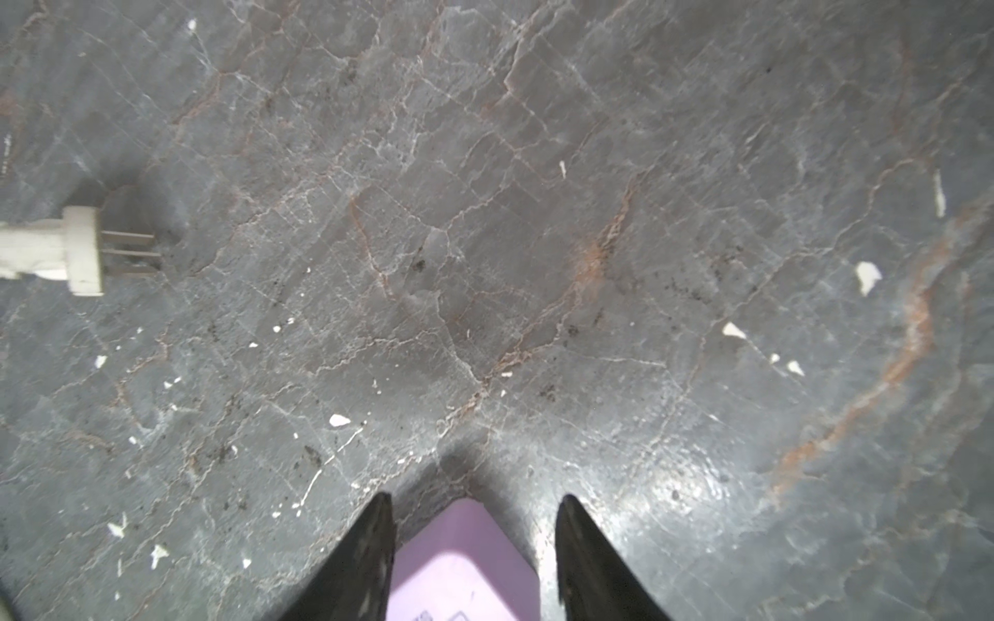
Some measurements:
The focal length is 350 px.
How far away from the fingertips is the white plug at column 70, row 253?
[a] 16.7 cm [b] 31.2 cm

a

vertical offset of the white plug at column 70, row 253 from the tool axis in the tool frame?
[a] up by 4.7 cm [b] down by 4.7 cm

a

